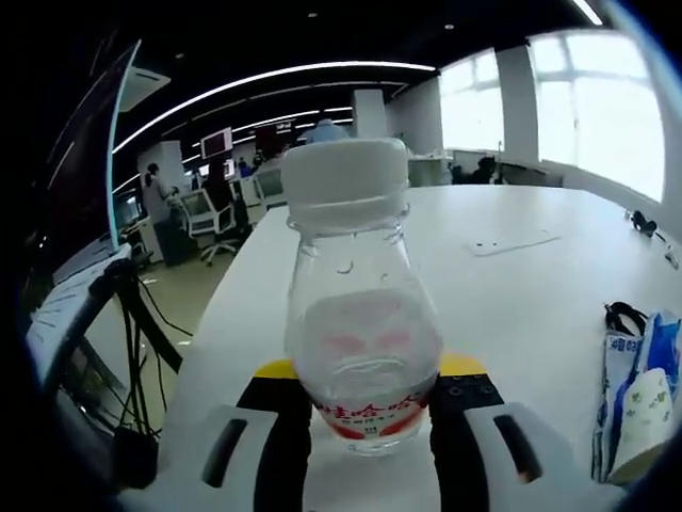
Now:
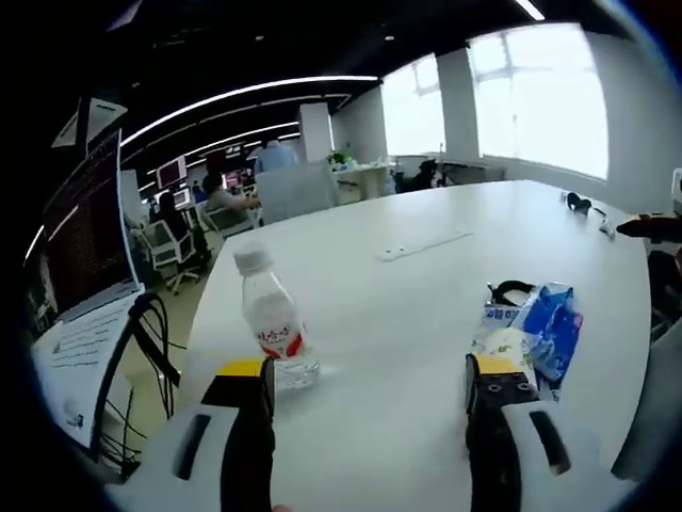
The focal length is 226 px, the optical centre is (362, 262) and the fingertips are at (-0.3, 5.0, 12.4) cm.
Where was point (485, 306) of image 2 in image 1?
[607, 333]
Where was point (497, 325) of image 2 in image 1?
[622, 359]
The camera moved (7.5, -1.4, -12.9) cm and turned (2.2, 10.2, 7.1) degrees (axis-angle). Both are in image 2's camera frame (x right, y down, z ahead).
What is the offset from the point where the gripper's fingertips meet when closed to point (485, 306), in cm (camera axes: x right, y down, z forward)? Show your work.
Match in image 1: (607, 333)
Lens distortion: too large to triangulate
Depth ≈ 30.3 cm
Right of the camera ≈ 18.6 cm
Down from the camera ≈ 6.7 cm
From the fingertips = (right, down, depth) - fingertips = (18.6, 6.7, 30.3) - (-0.3, 5.0, 12.4) = (18.9, 1.7, 17.9) cm
Between the fingers? no
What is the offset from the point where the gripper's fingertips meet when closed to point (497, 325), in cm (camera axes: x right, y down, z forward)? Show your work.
Match in image 1: (622, 359)
Lens distortion: too large to triangulate
Depth ≈ 26.9 cm
Right of the camera ≈ 18.9 cm
Down from the camera ≈ 8.9 cm
From the fingertips = (right, down, depth) - fingertips = (18.9, 8.9, 26.9) - (-0.3, 5.0, 12.4) = (19.2, 3.9, 14.5) cm
Between the fingers? no
